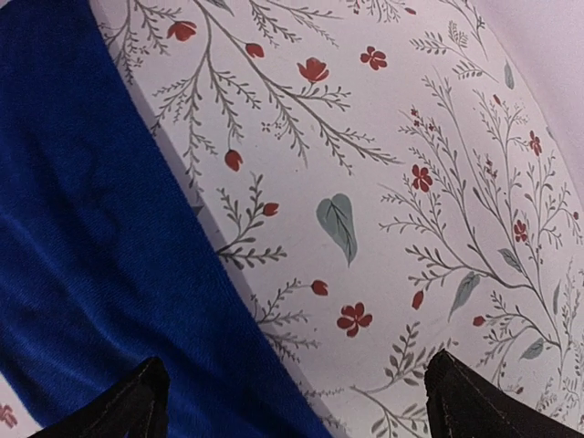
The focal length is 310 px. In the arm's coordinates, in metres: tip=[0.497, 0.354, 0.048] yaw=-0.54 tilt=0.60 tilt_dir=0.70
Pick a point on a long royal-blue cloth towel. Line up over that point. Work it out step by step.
Long royal-blue cloth towel: pixel (114, 280)
Spot straight below the gripper: (278, 345)
Gap right in the picture ~ -0.070 m
Gap up in the picture ~ 0.030 m
Picture right, in the arm's axes = (cos(yaw), sin(yaw)) = (cos(-0.54), sin(-0.54)) = (0.858, -0.514)
Picture up, in the arm's axes = (-sin(yaw), cos(yaw)) = (0.514, 0.858)
Move = gap right * picture right + gap up * picture up = -0.070 * (0.858, -0.514) + 0.030 * (0.514, 0.858) = (-0.045, 0.062) m
New position = tip + move = (0.497, 0.354) + (-0.045, 0.062) = (0.452, 0.416) m
Distance to move = sqrt((-0.045)**2 + 0.062**2) = 0.077 m
Lined up before the move (within 0.02 m)? 0.077 >= 0.02, so no
